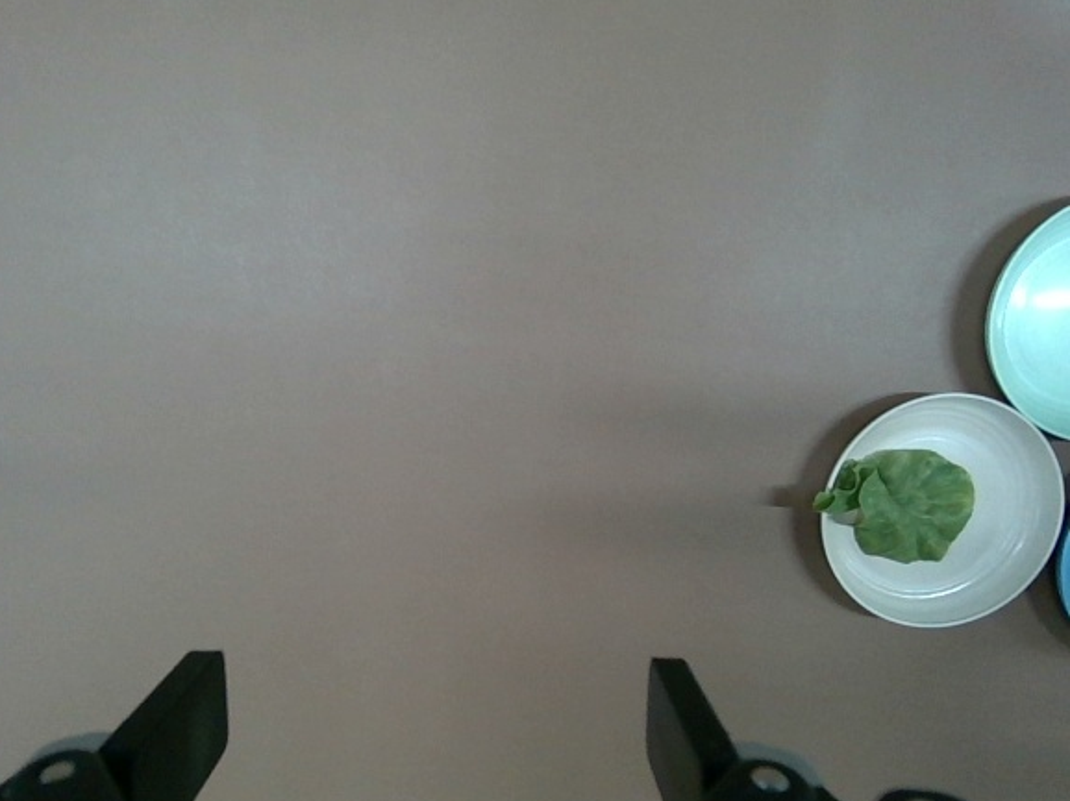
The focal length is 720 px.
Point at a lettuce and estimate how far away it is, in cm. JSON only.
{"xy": [900, 504], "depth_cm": 58.6}
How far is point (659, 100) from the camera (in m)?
0.558
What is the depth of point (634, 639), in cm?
62.3
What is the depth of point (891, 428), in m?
0.579
